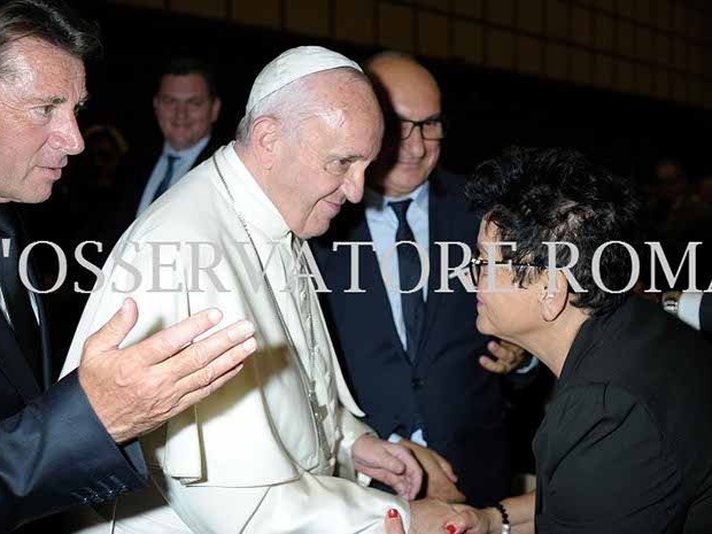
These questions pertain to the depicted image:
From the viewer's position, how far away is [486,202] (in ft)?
6.55

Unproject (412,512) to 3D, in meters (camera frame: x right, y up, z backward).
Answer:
(0.13, -0.58, -1.91)

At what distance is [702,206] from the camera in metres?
7.36

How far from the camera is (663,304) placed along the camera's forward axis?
2915mm

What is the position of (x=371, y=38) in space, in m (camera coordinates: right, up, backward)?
(0.14, 2.10, -7.42)

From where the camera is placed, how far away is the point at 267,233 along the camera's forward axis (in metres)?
2.09

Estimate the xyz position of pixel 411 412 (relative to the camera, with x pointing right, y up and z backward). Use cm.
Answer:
(18, -47, -263)

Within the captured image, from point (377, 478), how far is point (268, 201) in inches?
32.7

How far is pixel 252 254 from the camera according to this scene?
6.72ft

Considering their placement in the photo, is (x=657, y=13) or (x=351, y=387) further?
(x=657, y=13)

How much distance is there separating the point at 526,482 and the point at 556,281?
140 centimetres

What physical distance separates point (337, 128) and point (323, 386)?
0.68m

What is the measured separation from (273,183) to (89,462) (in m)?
0.93

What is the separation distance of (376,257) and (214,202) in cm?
82

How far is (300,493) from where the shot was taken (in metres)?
1.78

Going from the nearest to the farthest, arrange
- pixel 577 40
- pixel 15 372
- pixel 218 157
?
pixel 15 372
pixel 218 157
pixel 577 40

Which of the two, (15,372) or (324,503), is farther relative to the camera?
(324,503)

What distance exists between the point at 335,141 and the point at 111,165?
430 centimetres

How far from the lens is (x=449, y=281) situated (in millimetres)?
2725

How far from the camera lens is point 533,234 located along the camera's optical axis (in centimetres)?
184

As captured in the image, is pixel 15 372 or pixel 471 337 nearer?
pixel 15 372

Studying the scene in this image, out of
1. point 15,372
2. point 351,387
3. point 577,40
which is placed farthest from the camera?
point 577,40

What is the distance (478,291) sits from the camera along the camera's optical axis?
205 centimetres
